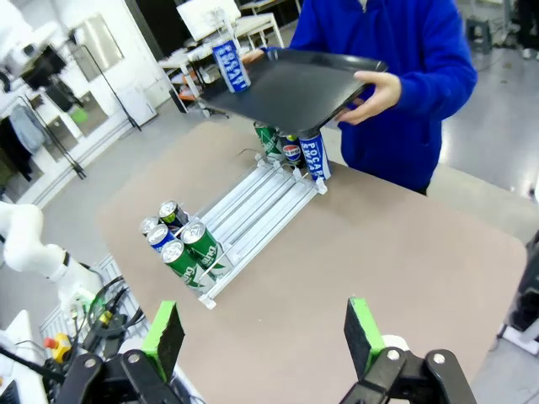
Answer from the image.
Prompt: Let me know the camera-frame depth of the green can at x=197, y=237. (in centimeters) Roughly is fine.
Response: 54 centimeters

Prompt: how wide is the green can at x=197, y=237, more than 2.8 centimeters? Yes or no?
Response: Yes

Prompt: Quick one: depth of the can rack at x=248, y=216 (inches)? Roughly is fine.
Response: 29 inches

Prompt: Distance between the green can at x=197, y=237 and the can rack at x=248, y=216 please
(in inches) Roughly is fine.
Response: 8 inches

